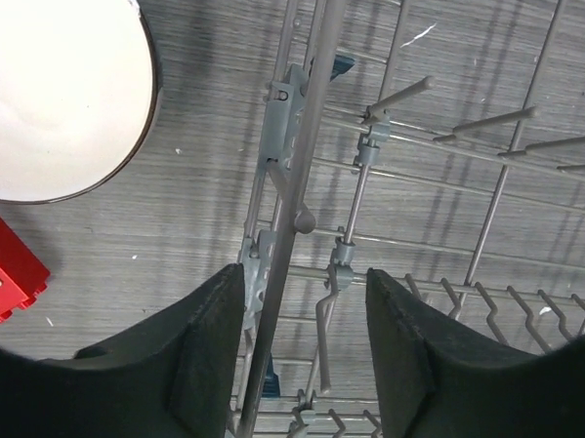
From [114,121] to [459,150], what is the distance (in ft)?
0.693

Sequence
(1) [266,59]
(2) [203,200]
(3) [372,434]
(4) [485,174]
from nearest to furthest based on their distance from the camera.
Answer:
(1) [266,59], (2) [203,200], (4) [485,174], (3) [372,434]

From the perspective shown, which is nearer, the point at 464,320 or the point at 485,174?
the point at 485,174

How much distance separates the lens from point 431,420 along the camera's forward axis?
0.066m

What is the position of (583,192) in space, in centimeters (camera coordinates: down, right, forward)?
(-2.0, 21.8, 30.5)

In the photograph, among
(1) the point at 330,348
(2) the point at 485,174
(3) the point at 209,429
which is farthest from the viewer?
(1) the point at 330,348

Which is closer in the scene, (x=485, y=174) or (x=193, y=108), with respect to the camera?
(x=193, y=108)

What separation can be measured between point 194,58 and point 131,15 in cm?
6.7

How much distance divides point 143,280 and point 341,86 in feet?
0.574

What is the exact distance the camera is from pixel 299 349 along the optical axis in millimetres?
310

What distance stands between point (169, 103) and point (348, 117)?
4.18 inches

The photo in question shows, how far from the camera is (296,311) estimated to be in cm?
30.0

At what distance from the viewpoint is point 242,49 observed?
0.241 m

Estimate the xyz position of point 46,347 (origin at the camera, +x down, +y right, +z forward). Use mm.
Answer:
(84, -161, 280)

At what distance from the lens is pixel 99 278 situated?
27.0 centimetres

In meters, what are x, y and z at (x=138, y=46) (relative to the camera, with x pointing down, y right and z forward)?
(-0.072, -0.064, 0.177)

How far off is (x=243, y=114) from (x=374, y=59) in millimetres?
85

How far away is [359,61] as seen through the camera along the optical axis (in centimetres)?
25.2

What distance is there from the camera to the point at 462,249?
30.3 centimetres

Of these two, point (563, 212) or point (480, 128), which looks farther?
point (563, 212)

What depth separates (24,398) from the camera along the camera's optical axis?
41 millimetres

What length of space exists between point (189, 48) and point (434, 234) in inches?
7.83

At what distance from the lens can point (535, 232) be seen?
12.16 inches
